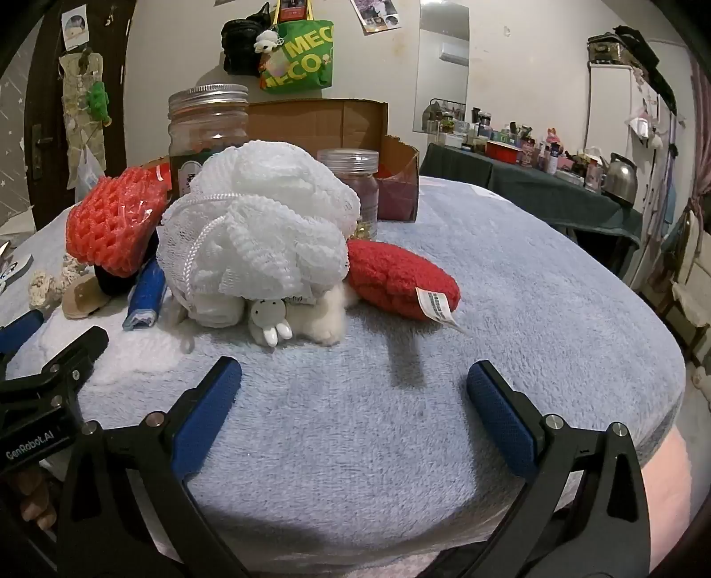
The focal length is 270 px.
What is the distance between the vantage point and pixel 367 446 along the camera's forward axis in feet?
0.271

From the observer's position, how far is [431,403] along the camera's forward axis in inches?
3.84

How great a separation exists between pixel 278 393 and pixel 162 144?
1758mm

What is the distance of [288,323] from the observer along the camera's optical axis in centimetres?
11.9

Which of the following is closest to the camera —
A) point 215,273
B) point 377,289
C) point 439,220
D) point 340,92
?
point 215,273

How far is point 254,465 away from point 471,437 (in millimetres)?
77

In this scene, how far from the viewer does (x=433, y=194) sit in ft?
1.238

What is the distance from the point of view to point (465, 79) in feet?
3.594

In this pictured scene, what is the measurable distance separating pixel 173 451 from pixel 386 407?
7.6 centimetres

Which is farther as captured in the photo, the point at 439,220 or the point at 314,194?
the point at 439,220

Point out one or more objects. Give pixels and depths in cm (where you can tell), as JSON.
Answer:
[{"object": "small white plush bunny", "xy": [280, 320], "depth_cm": 11.7}, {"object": "white bath pouf", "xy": [262, 222], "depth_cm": 9.7}, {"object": "smaller jar", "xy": [353, 182]}]

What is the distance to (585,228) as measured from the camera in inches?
34.09

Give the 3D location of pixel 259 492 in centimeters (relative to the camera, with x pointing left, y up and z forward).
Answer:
(2.9, -6.6, 6.4)

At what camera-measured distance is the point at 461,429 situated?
0.087 meters

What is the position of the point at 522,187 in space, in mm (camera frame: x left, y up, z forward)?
(-587, 333, 776)

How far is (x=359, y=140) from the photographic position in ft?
1.452

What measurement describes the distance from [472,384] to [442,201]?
303 mm

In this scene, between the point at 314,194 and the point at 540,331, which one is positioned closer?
the point at 314,194
